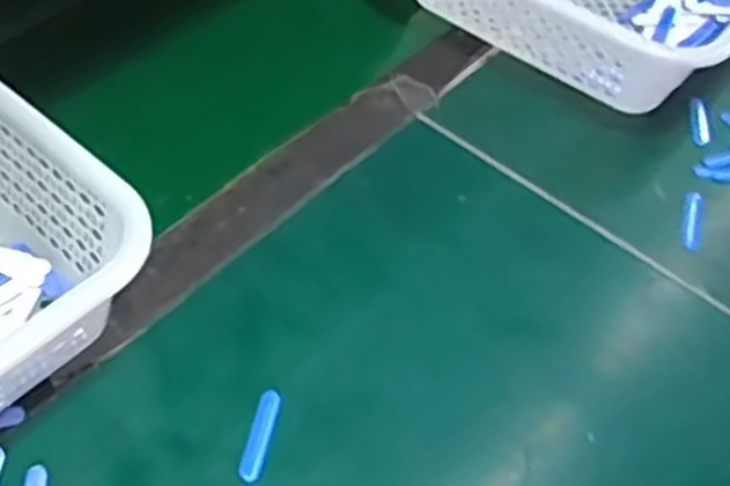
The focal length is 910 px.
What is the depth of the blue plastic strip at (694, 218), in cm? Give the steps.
Opposite edges: (695, 191), (689, 251)
True size ≈ 4.0 cm
Size in the image = √((695 − 689)² + (251 − 191)²) = 60 px
Distance from the camera = focal length × true size / size in the image = 910 × 4.0 / 60 = 60.7 cm
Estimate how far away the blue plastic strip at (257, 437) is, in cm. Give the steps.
Opposite edges: (274, 390), (246, 484)
True size ≈ 5.1 cm
Size in the image = √((274 − 246)² + (484 − 390)²) = 98 px
Distance from the camera = focal length × true size / size in the image = 910 × 5.1 / 98 = 47.4 cm
